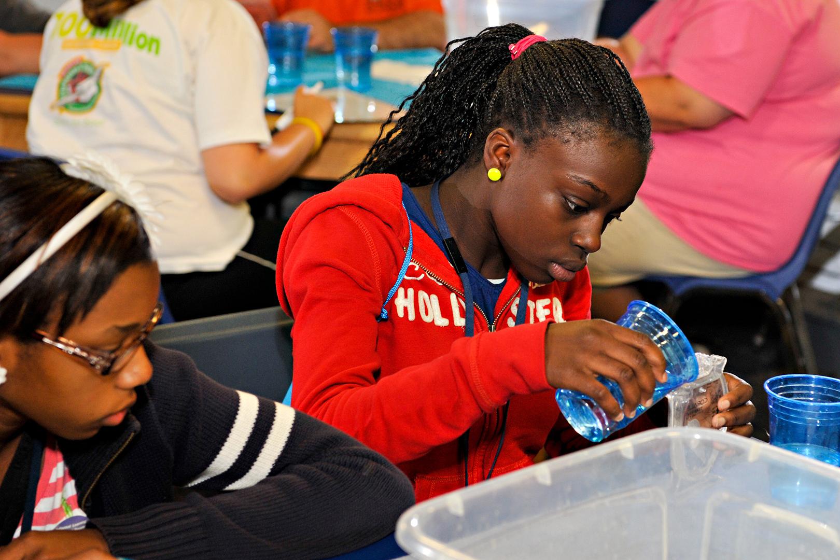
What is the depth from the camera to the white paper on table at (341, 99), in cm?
273.0
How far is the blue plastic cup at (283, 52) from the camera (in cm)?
307.6
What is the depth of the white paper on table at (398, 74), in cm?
326.2
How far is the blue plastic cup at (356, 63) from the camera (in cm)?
296.5
